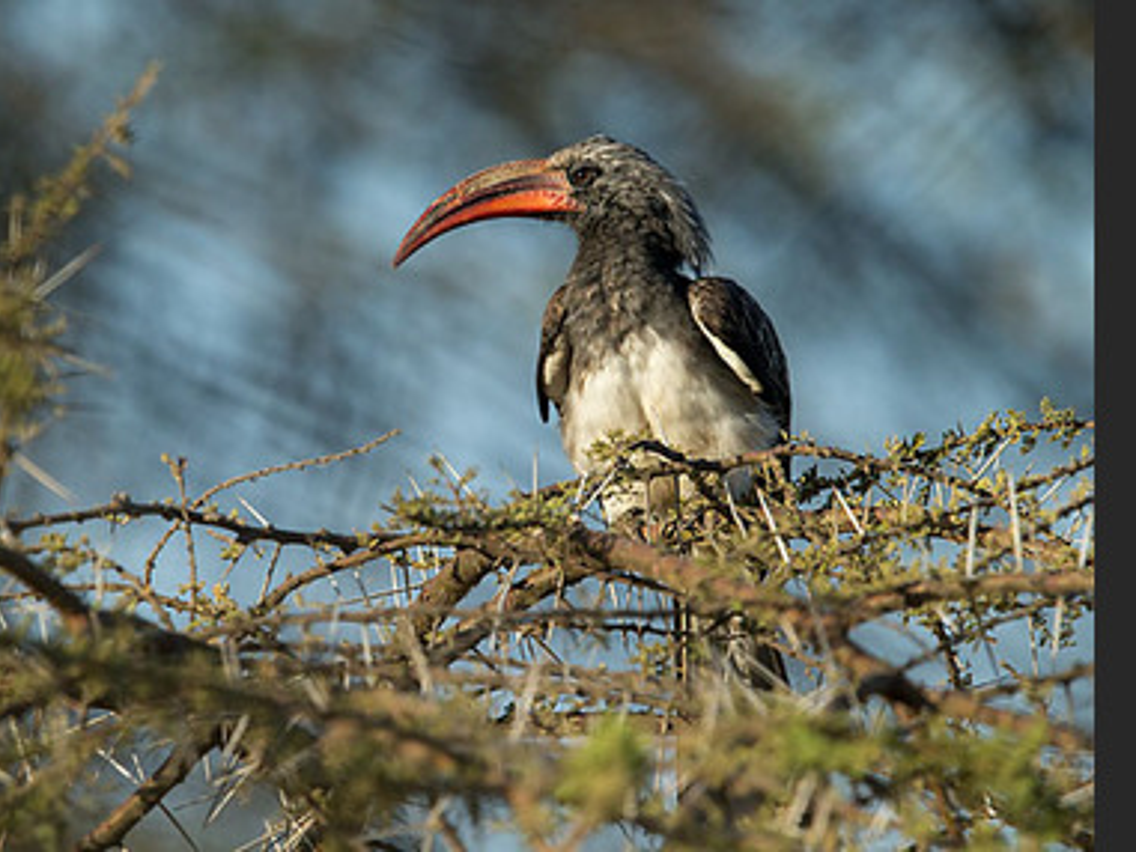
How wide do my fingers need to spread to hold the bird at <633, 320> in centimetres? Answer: Around 9.1 cm
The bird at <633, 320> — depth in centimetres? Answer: Around 100.0 cm
